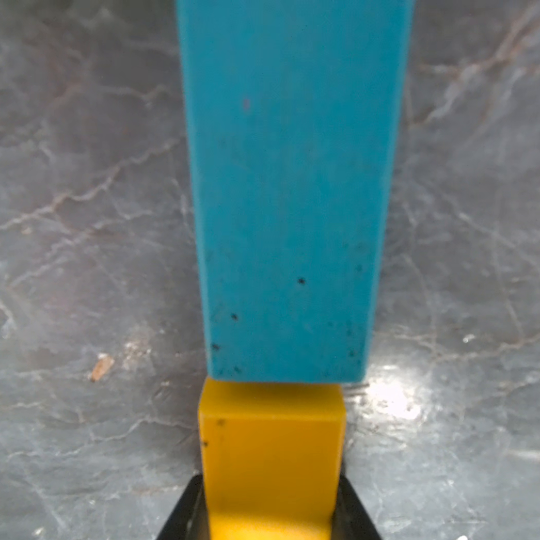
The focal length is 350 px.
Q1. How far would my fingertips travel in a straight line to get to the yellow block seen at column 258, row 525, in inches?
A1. 0.5

